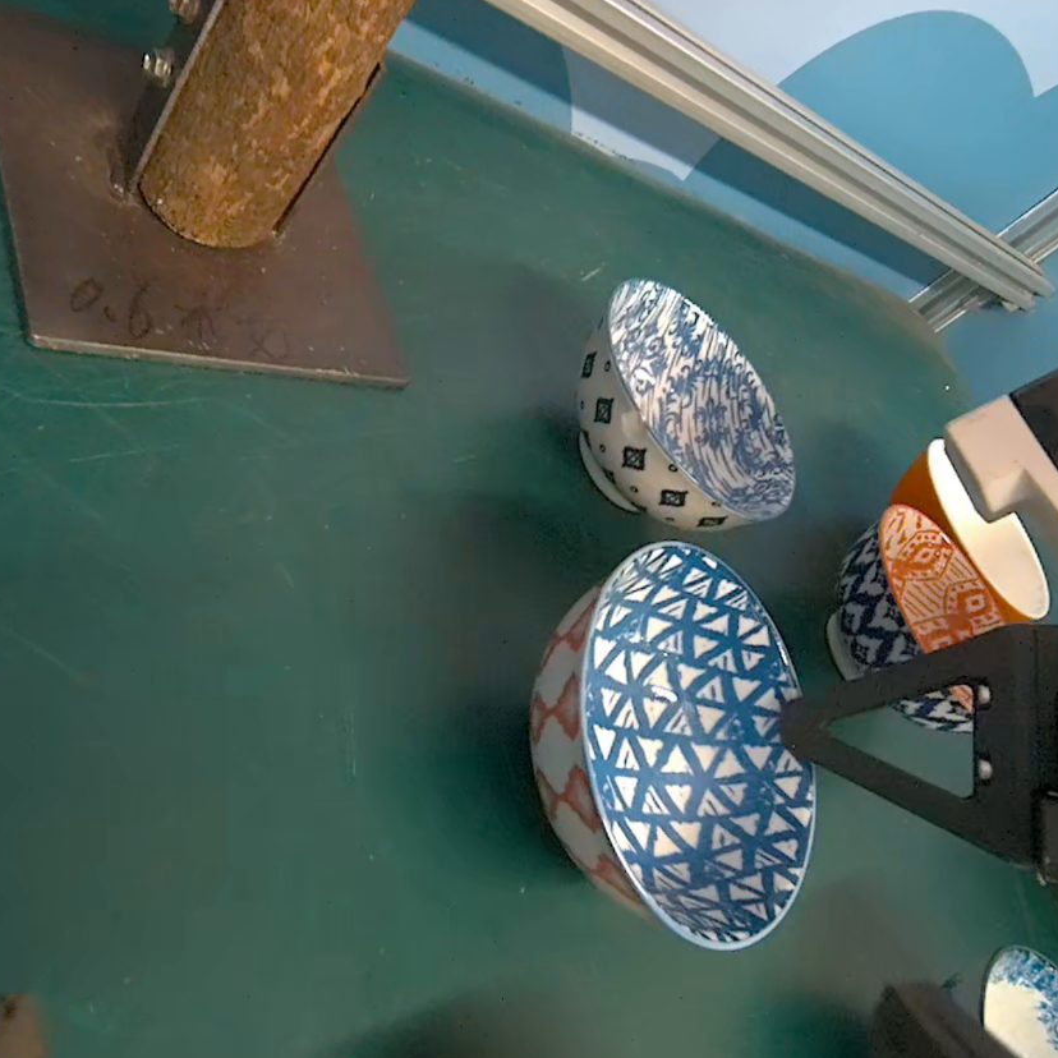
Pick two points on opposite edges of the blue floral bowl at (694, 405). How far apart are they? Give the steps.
Actual size: about 10.6 cm
Edge pixels: (611, 298), (726, 529)
Size in the image = sqrt((726 - 611)^2 + (529 - 298)^2) = 258 px
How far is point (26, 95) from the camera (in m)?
0.285
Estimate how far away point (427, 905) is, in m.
0.244
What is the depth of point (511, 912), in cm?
25.9
